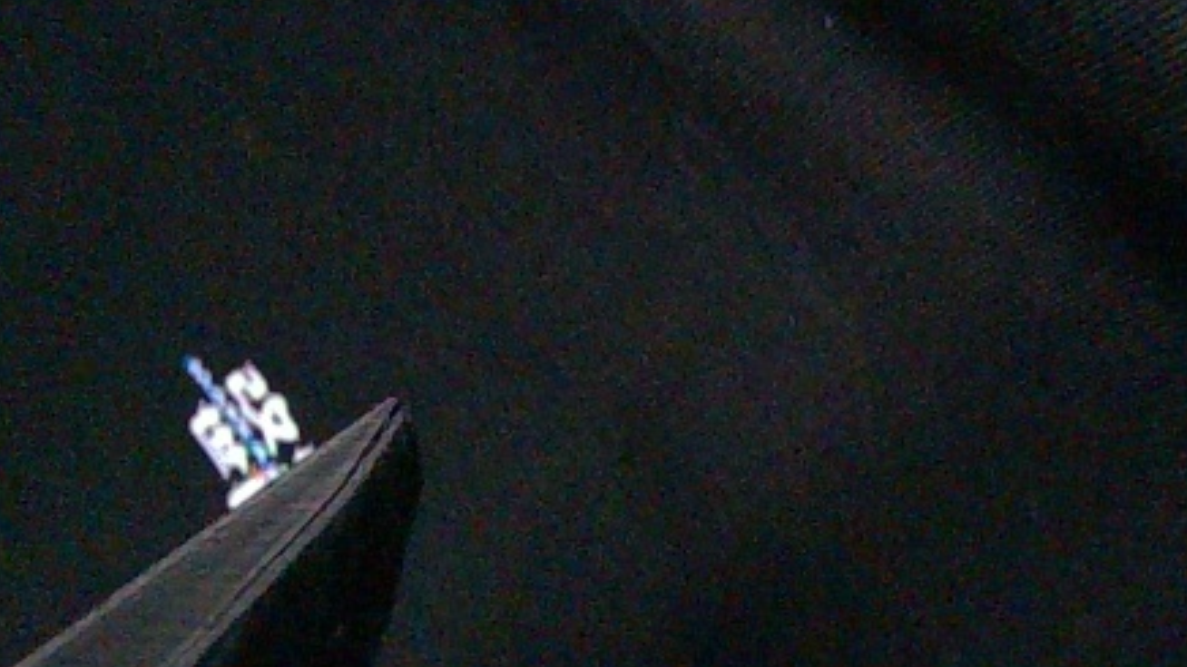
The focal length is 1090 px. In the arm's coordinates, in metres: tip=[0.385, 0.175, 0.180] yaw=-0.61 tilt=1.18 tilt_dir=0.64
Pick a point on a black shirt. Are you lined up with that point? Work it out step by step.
Black shirt: pixel (779, 121)
Where the gripper would land if it went straight down: (615, 559)
Offset right in the picture ≈ -0.015 m (as if seen from straight overhead; perspective puts the point's pixel right of the landing spot)
Offset up in the picture ≈ 0.030 m
Picture right, in the arm's axes = (cos(yaw), sin(yaw)) = (cos(-0.61), sin(-0.61)) = (0.820, -0.573)
Picture up, in the arm's axes = (-sin(yaw), cos(yaw)) = (0.573, 0.820)
Move = offset right * picture right + offset up * picture up = -0.015 * (0.820, -0.573) + 0.030 * (0.573, 0.820) = (0.005, 0.033) m
Target = tip + move = (0.385, 0.175) + (0.005, 0.033) = (0.390, 0.208) m
Length of the move = sqrt(0.005^2 + 0.033^2) = 0.033 m
Lined up (within 0.02 m)? 0.033 >= 0.02, so no
